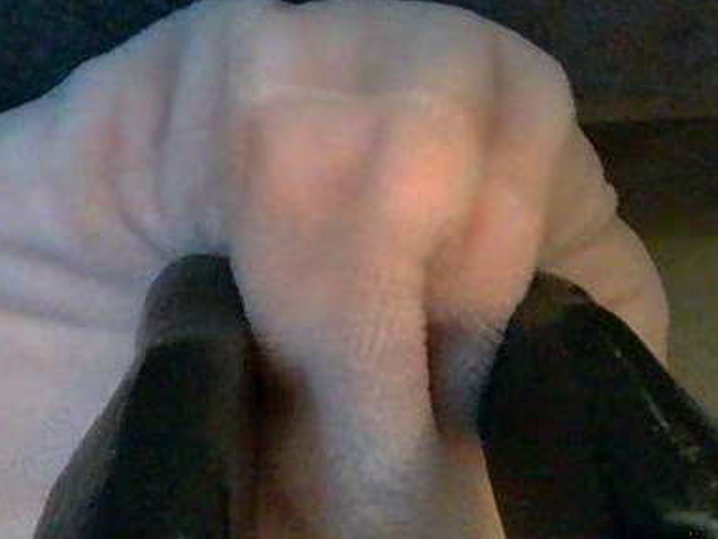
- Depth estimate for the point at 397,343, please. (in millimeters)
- Approx. 75 millimeters
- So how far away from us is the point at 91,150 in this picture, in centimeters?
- Approx. 9.5 centimeters
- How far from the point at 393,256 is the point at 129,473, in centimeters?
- Approx. 3.2 centimeters
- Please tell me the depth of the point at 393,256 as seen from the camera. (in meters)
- Approx. 0.075 meters
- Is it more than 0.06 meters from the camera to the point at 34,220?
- Yes
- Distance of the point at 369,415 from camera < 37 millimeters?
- No
